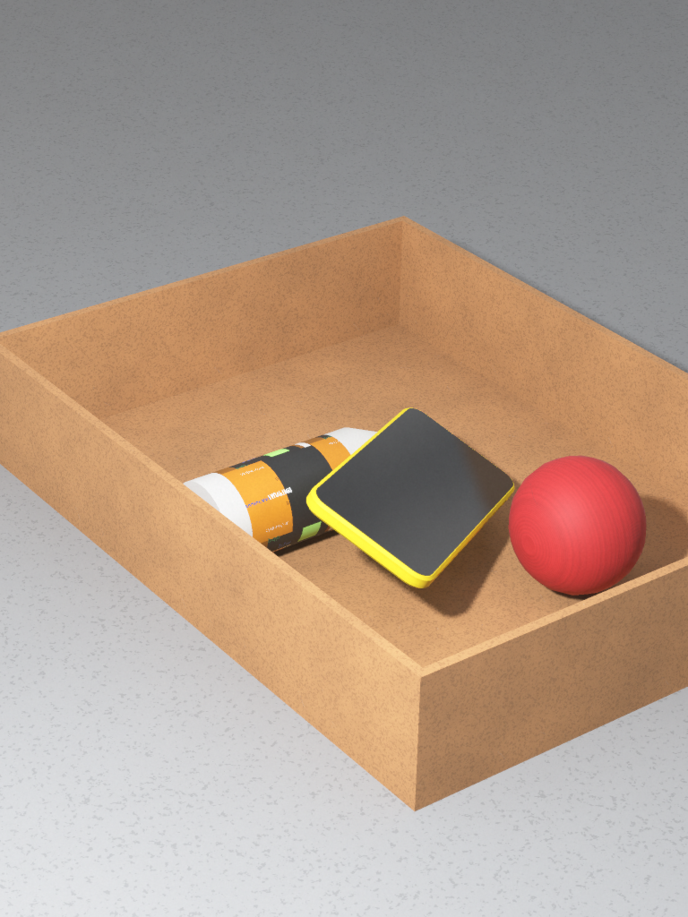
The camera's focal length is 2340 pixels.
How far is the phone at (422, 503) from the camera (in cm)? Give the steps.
Actual size ≈ 7.6 cm
Opposite edges: (354, 452), (471, 539)
Size in pixels = √((471 - 354)² + (539 - 452)²) = 146 px
Distance = focal length × actual size / size in pixels = 2340 × 7.6 / 146 = 121.8 cm
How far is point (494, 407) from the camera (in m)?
1.405
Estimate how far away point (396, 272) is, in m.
1.480
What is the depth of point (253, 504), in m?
1.221
